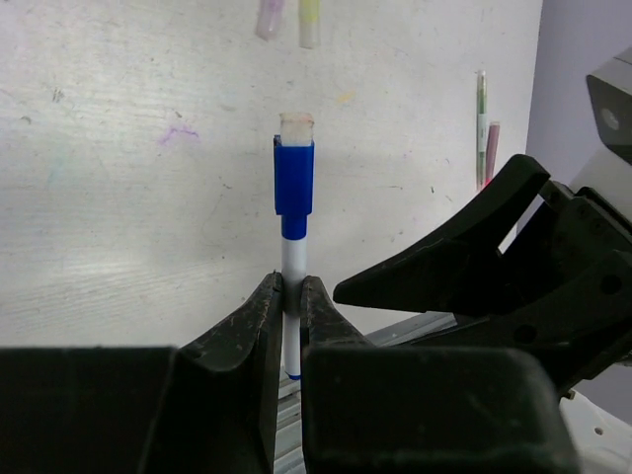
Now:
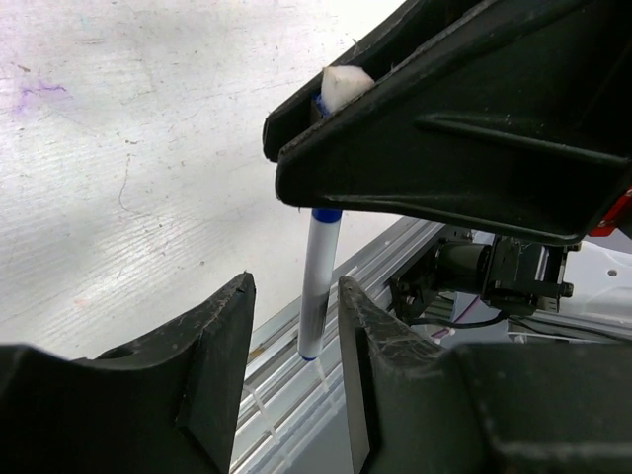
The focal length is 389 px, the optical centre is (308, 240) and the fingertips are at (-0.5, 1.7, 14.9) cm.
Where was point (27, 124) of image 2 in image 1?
[164, 153]
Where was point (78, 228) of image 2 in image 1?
[166, 239]
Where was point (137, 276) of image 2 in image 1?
[192, 291]
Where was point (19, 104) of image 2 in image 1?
[165, 137]
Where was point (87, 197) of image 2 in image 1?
[181, 217]
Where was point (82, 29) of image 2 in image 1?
[225, 98]
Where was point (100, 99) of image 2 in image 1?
[218, 149]
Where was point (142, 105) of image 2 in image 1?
[245, 162]
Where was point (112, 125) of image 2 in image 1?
[218, 170]
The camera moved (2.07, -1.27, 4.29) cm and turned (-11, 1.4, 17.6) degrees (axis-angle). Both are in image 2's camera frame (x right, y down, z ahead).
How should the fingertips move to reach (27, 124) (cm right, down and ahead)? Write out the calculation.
Match in image 1: (164, 153)
Lens distortion: small
Corrected for the turn = (164, 153) rotated by (11, -1.4, -17.6) degrees = (113, 124)
Disparity in x = 113 - 27 = 86 px
Pixels from centre = 113 - 308 = -195 px
Depth = (focal length * move right - pixels from centre * move ahead) / disparity = (389 * 2.07 - (-195) * 4.29) / 86 = (805.23 - (-836.55)) / 86 = 1641.78 / 86 = 19.1 cm
Right of the camera ~ -14.0 cm
Down from the camera ~ -5.8 cm
From the fingertips = (right, down, depth) - fingertips = (-14.0, -5.8, 19.1) - (-0.5, 1.7, 14.9) = (-13.5, -7.5, 4.2) cm
Between the fingers? no
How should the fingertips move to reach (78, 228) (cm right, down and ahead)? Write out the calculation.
Match in image 1: (166, 239)
Lens distortion: small
Corrected for the turn = (166, 239) rotated by (11, -1.4, -17.6) degrees = (149, 210)
Disparity in x = 149 - 78 = 71 px
Pixels from centre = 149 - 308 = -159 px
Depth = (focal length * move right - pixels from centre * move ahead) / disparity = (389 * 2.07 - (-159) * 4.29) / 71 = (805.23 - (-682.11)) / 71 = 1487.34 / 71 = 20.9 cm
Right of the camera ~ -12.5 cm
Down from the camera ~ -0.7 cm
From the fingertips = (right, down, depth) - fingertips = (-12.5, -0.7, 20.9) - (-0.5, 1.7, 14.9) = (-12.0, -2.4, 6.0) cm
Between the fingers? no
